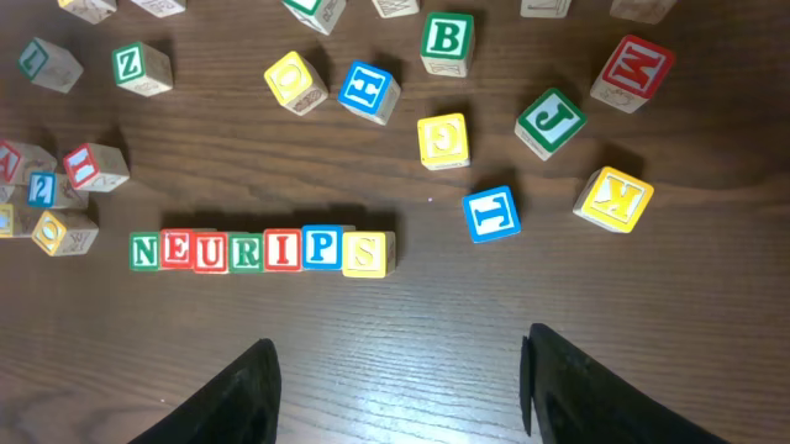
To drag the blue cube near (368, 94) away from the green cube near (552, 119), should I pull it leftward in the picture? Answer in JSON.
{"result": "yes"}
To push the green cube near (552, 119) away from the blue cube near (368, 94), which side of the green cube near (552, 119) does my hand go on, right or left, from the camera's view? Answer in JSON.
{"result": "left"}
